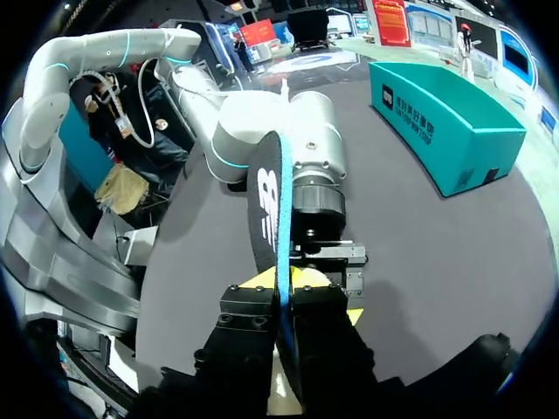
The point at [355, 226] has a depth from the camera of 264 millimeters.
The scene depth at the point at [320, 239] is 193 millimeters.
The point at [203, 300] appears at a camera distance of 249 millimeters.
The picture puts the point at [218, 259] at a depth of 291 millimeters.
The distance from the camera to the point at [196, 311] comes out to 238 millimeters.
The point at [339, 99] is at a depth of 540 millimeters.
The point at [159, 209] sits 1728 millimeters from the camera.
